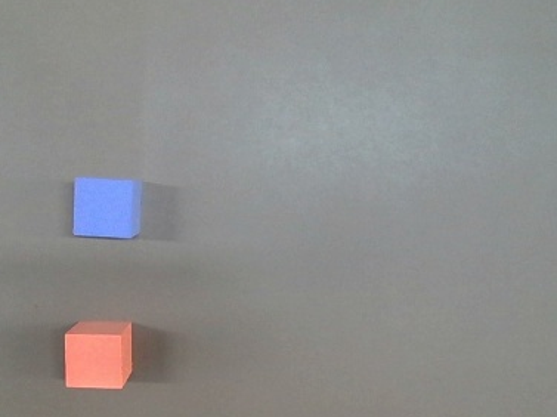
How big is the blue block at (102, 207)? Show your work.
True size ≈ 6.8 cm
Endpoints: (74, 207), (139, 207)
Size in pixels = 139 - 74 = 65 px
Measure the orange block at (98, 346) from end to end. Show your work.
True size ≈ 7.5 cm
Endpoints: (98, 321), (98, 388)
Size in pixels = 388 - 321 = 67 px
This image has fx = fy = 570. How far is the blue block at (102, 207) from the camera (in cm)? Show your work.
Distance from the camera = focal length * true size / size in pixels = 570 * 6.8 / 65 = 59.6 cm
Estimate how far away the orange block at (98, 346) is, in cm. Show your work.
Distance from the camera = focal length * true size / size in pixels = 570 * 7.5 / 67 = 63.8 cm
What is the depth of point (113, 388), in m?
0.69
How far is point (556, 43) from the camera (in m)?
0.62
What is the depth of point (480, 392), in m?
0.68
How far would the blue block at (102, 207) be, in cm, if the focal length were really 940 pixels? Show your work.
Distance from the camera = focal length * true size / size in pixels = 940 * 6.8 / 65 = 98.3 cm
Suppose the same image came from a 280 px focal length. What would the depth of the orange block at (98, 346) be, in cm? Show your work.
Distance from the camera = focal length * true size / size in pixels = 280 * 7.5 / 67 = 31.3 cm
